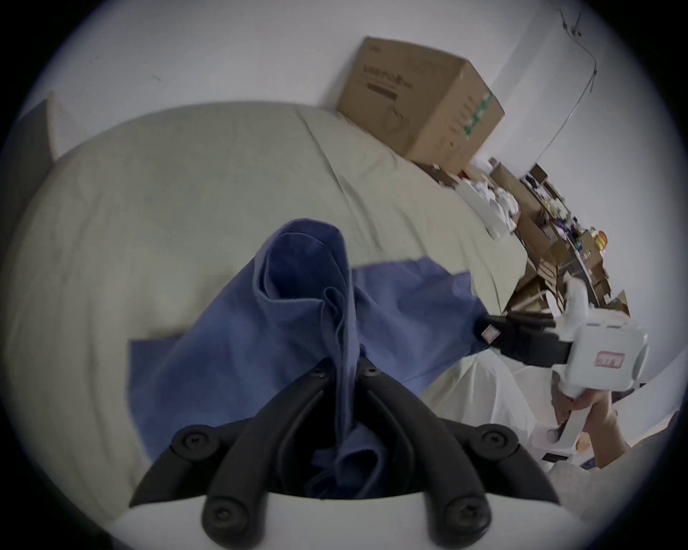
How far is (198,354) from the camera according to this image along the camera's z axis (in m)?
0.133

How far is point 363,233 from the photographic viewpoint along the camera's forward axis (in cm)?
31.6

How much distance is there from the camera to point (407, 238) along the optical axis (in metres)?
0.352

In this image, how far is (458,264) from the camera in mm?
379

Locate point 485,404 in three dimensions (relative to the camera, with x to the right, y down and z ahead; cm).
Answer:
(20.5, 18.7, 21.1)

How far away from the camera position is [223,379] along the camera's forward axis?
135 millimetres

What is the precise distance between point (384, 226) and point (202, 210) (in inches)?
11.53

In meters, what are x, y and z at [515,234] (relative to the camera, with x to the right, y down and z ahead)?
(0.911, -0.220, 0.821)

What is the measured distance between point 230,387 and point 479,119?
115.7cm

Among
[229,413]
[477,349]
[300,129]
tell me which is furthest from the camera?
[300,129]

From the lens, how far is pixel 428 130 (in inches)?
23.16

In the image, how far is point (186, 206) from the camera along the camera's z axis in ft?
0.738

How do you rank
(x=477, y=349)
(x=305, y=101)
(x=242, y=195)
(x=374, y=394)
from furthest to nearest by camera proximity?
(x=305, y=101) → (x=242, y=195) → (x=477, y=349) → (x=374, y=394)

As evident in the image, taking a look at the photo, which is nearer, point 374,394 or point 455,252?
point 374,394

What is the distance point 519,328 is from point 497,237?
0.598m

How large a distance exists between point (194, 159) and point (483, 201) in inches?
35.09

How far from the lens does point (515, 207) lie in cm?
93.9

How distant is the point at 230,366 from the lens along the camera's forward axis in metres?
0.141

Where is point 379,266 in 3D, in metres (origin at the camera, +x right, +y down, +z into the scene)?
(0.047, -0.012, 0.270)

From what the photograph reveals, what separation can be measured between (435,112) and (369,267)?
26.76 inches

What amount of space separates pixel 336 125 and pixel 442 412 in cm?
90.4

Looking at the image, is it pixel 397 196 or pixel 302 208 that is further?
pixel 397 196

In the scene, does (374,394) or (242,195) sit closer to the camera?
(374,394)
